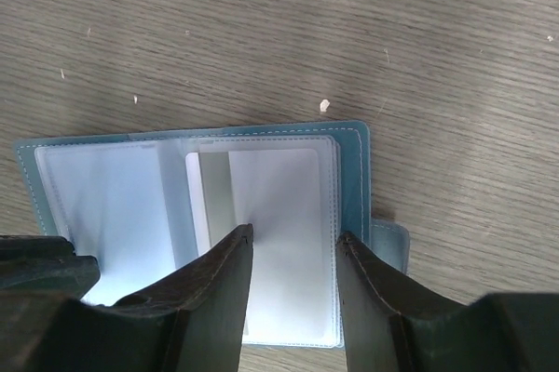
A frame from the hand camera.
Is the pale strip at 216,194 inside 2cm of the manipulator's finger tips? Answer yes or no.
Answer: no
